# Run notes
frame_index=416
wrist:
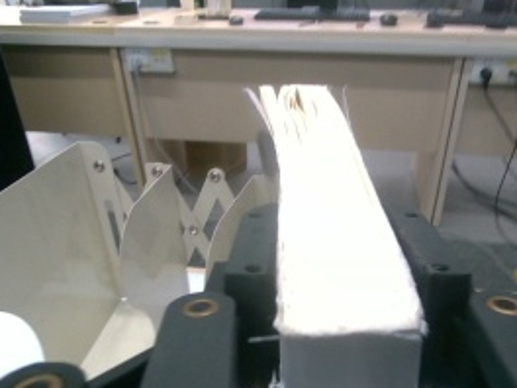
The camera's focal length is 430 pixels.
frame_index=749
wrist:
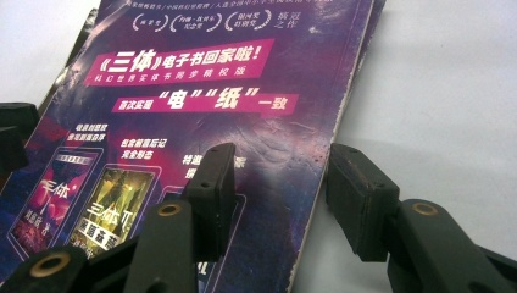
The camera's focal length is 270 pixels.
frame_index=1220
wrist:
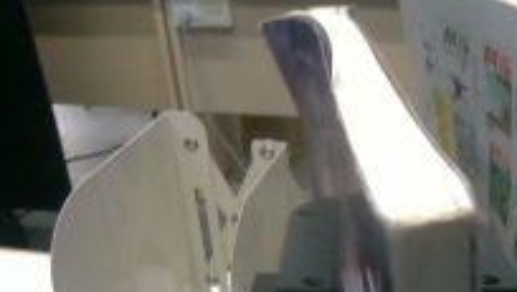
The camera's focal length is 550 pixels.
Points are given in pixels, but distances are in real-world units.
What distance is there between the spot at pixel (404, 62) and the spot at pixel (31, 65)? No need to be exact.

Somewhere around 97 cm.

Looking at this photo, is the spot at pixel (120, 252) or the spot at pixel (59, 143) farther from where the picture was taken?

The spot at pixel (59, 143) is farther.

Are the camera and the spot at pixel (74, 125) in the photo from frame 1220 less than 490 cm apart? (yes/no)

Yes.

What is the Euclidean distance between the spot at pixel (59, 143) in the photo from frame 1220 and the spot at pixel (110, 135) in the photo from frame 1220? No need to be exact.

The distance is about 85 cm.

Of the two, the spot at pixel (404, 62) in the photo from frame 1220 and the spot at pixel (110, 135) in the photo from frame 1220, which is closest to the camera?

It's the spot at pixel (404, 62) in the photo from frame 1220.

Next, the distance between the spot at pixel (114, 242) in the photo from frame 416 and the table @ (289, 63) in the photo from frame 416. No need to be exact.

I get 119 cm.

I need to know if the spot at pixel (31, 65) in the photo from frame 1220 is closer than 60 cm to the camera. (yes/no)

No.

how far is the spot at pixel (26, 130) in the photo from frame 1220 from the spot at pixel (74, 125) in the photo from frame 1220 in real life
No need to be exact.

Around 104 cm.

